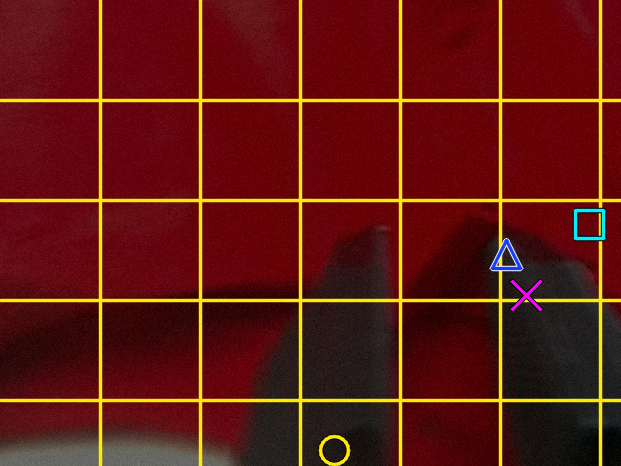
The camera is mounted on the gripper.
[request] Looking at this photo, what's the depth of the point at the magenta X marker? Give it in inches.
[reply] 2.8 inches
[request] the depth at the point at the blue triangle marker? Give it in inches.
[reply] 3.2 inches
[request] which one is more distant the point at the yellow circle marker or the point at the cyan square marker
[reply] the point at the cyan square marker
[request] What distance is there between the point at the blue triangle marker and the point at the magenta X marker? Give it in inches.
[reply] 0.4 inches
